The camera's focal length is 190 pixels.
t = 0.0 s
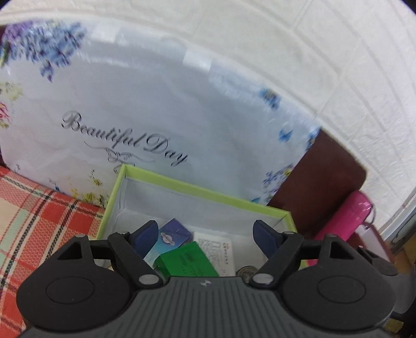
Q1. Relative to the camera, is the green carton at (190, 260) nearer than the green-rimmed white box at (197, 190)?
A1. Yes.

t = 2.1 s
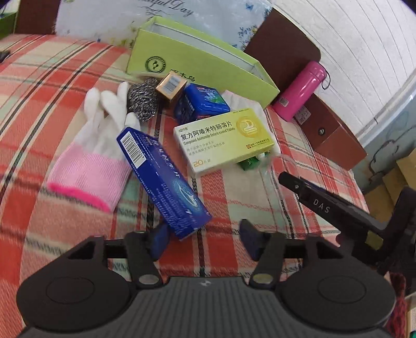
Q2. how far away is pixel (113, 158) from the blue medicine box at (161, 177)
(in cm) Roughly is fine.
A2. 7 cm.

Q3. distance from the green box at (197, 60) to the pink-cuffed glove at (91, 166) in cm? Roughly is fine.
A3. 23 cm.

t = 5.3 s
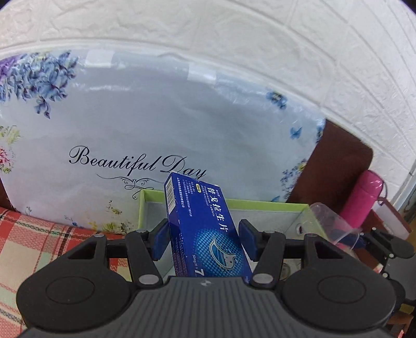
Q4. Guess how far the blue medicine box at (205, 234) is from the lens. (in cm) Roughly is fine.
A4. 12 cm.

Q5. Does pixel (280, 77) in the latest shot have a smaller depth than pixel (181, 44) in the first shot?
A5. No.

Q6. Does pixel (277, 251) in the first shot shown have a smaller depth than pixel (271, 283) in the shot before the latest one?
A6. No.

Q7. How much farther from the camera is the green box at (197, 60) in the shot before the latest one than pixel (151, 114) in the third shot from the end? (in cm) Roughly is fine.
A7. 7 cm.

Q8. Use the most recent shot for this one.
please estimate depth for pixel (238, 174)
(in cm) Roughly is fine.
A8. 25 cm.

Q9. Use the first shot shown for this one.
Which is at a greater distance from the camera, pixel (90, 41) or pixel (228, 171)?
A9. Pixel (228, 171).

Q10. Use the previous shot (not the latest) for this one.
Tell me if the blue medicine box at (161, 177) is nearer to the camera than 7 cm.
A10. No.

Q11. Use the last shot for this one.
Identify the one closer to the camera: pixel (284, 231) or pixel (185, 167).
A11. Pixel (185, 167).

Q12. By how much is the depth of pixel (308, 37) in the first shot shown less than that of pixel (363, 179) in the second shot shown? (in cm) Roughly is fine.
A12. 83 cm.

